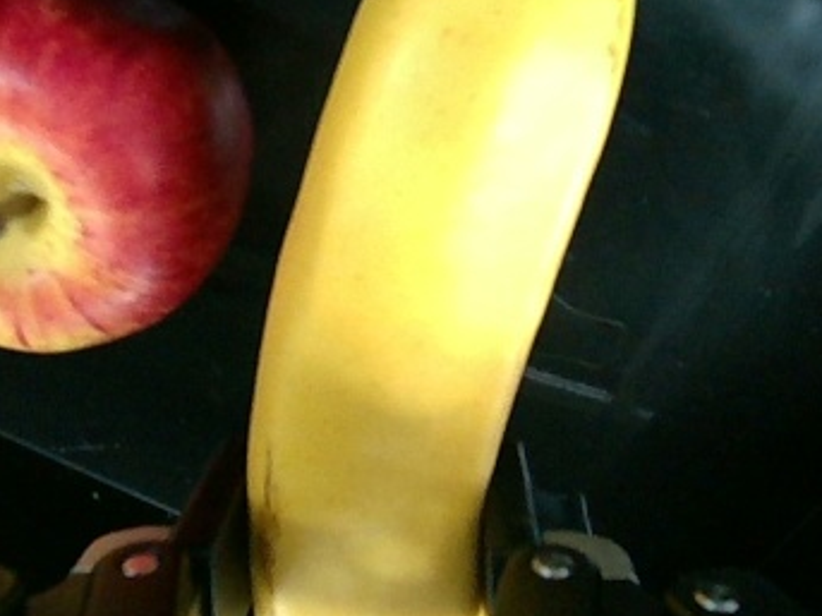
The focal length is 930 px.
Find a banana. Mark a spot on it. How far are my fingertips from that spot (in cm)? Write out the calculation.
Where the fingertips would meet: pixel (368, 524), depth ~ 16.4 cm
Banana: pixel (470, 104), depth ~ 11.5 cm
Forward = object depth - fingertip depth = 11.5 - 16.4 = -4.9 cm
Right of the fingertips ~ 1.6 cm
Down from the fingertips ~ -7.1 cm
Straight-line distance = sqrt(forward**2 + right**2 + down**2) = sqrt((-4.9)**2 + 1.6**2 + (-7.1)**2) = 8.8 cm
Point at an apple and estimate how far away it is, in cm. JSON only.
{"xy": [44, 137], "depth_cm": 15.3}
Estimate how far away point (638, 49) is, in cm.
20.9
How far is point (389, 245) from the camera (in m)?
0.121
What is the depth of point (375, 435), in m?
0.129
